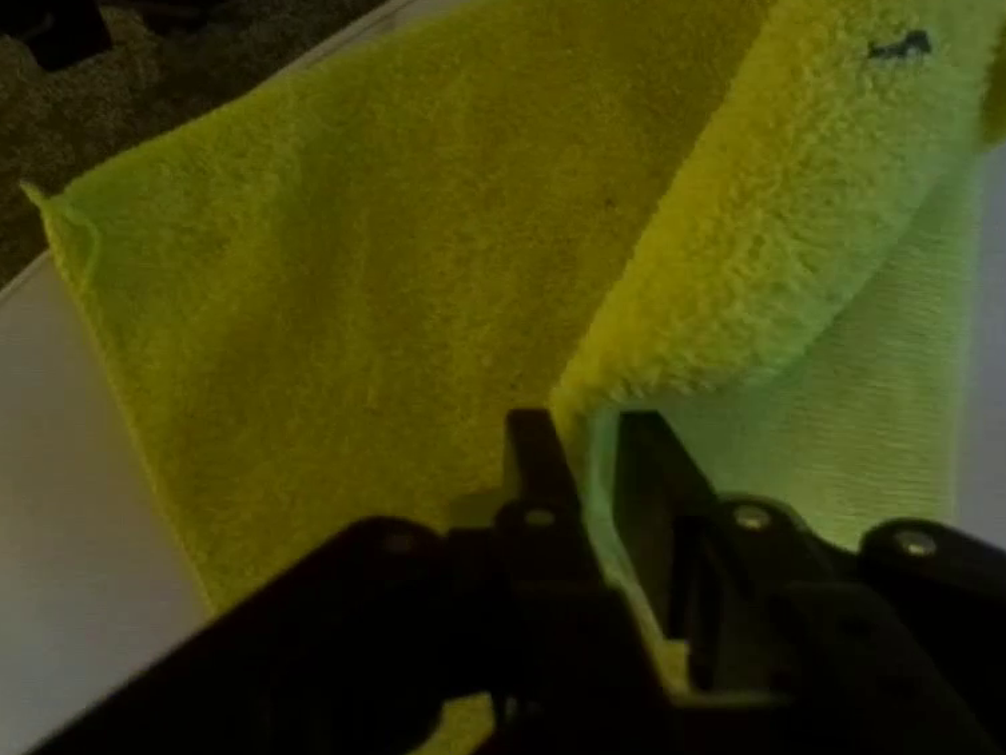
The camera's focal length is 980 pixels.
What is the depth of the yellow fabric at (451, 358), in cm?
23.4
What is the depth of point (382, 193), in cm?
22.9
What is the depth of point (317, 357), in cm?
24.5
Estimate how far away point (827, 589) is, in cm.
10.4
